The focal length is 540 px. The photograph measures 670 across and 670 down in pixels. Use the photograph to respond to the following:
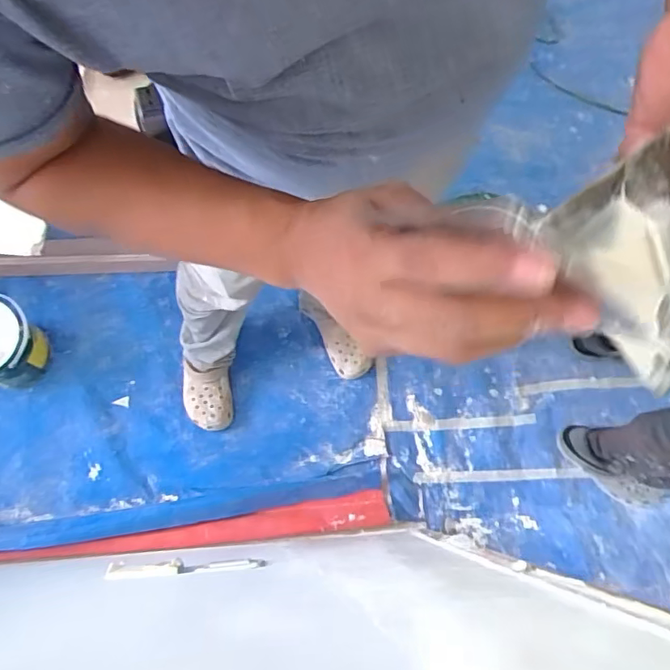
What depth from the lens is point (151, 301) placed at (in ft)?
4.542

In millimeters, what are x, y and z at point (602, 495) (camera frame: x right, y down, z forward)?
(633, 384, 1354)

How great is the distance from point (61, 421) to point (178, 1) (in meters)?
1.283

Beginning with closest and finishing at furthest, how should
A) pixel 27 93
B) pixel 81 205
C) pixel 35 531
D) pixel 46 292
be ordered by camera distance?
pixel 27 93
pixel 81 205
pixel 35 531
pixel 46 292

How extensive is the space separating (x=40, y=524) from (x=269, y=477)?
1.744ft

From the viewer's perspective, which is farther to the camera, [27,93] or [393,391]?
[393,391]

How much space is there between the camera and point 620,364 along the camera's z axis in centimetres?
144.6

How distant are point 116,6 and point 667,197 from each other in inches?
10.73

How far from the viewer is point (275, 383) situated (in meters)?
1.373

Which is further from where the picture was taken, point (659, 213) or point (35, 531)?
point (35, 531)

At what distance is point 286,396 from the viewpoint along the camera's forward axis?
1358mm

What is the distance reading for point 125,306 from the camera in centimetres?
137.8

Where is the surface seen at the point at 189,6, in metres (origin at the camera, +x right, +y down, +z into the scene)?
(-0.069, -0.155, 0.247)

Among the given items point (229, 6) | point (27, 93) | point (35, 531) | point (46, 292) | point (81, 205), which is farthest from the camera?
point (46, 292)

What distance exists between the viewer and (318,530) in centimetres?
123.8

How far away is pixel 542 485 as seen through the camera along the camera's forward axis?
1352 mm

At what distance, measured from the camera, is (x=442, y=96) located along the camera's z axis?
0.362m

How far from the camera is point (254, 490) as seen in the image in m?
1.261

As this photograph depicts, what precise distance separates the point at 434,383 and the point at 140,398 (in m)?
0.745

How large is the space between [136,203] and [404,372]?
43.14 inches

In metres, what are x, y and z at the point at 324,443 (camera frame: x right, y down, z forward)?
(-0.031, 0.267, 1.323)

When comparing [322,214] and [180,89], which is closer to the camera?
[322,214]

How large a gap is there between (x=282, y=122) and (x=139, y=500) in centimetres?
109.8
